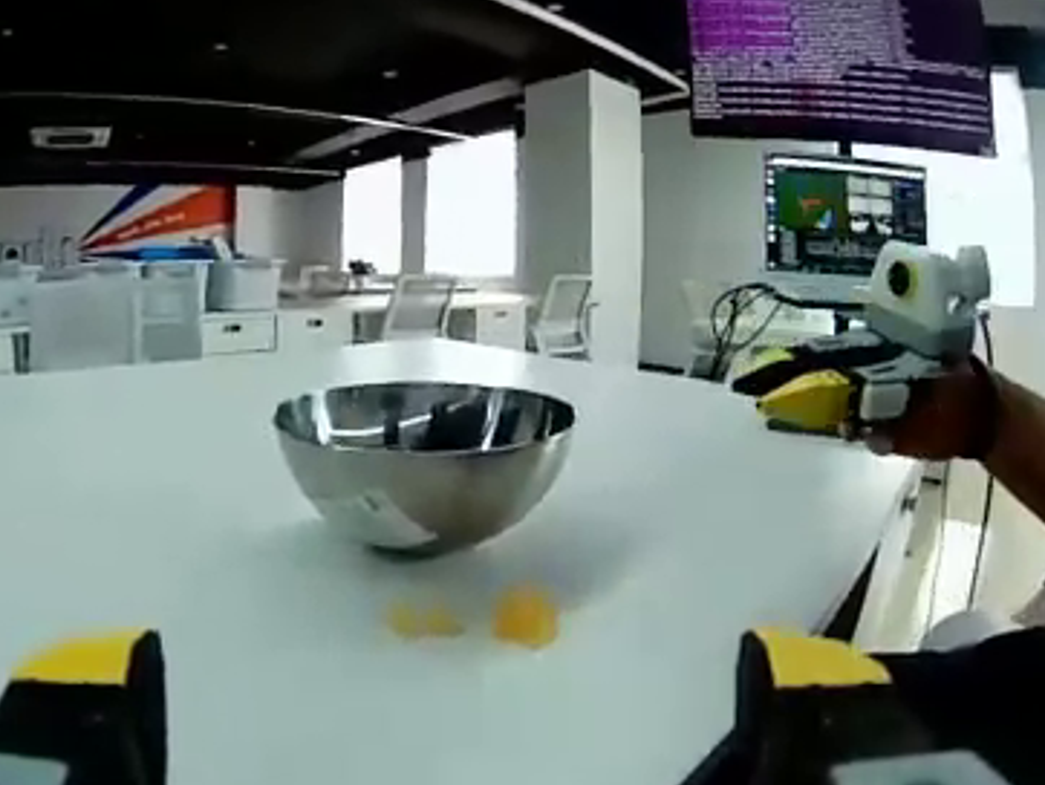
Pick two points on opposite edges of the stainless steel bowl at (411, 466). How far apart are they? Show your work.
Actual size ≈ 15.7 cm
Edge pixels: (290, 467), (561, 467)
Size in pixels = 561 - 290 = 271 px
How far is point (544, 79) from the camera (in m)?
4.93
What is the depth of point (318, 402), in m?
0.43
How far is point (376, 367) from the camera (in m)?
1.12
